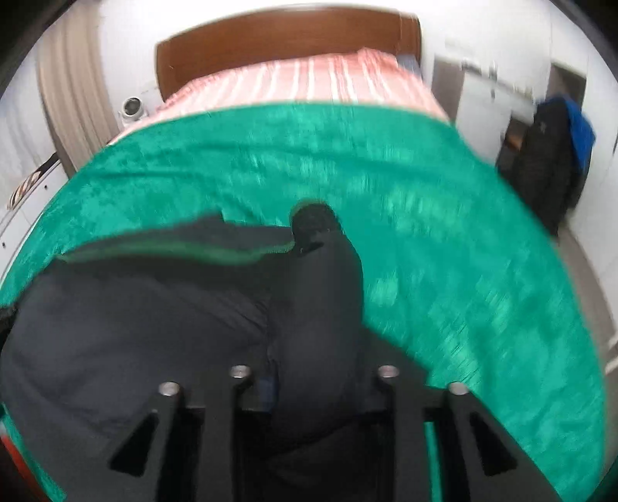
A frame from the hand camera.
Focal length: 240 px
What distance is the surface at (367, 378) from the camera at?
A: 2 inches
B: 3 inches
B
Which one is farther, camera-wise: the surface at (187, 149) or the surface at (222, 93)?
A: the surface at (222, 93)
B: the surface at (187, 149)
A
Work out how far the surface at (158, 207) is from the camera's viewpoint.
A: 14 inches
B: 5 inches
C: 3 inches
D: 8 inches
A
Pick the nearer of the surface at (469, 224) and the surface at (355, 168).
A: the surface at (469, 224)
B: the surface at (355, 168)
A
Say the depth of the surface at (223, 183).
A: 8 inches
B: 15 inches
B
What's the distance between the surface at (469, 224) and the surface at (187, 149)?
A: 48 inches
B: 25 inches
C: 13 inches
B
